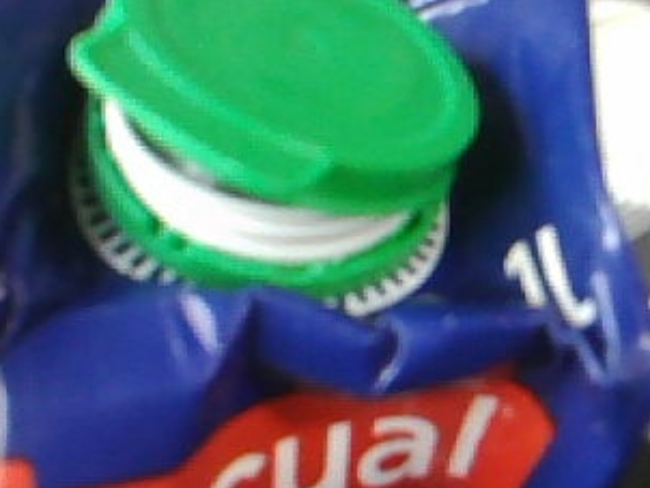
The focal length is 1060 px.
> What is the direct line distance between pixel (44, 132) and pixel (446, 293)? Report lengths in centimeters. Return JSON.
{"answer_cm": 3.4}
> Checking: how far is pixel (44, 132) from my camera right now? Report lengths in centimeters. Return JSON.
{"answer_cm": 8.0}
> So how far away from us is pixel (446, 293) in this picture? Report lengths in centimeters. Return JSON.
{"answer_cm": 8.5}
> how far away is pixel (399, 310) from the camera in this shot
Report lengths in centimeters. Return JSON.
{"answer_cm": 7.5}
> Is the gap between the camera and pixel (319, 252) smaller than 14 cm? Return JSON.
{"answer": true}
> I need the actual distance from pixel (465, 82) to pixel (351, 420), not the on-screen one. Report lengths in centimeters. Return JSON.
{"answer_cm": 2.9}
